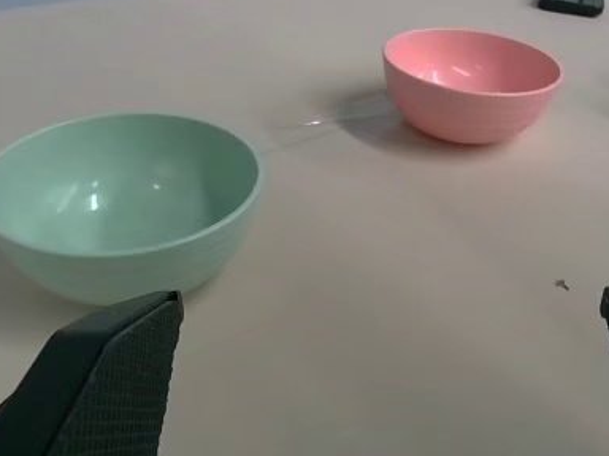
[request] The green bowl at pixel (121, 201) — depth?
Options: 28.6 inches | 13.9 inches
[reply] 13.9 inches
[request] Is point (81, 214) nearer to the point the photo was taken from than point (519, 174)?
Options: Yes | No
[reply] Yes
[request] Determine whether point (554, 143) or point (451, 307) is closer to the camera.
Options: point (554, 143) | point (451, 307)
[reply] point (451, 307)
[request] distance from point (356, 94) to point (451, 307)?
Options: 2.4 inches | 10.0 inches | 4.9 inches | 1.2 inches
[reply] 10.0 inches
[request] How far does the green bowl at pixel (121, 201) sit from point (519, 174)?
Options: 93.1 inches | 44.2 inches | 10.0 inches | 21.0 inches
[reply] 10.0 inches
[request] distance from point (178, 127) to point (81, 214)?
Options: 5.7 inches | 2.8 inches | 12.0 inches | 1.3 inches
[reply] 2.8 inches
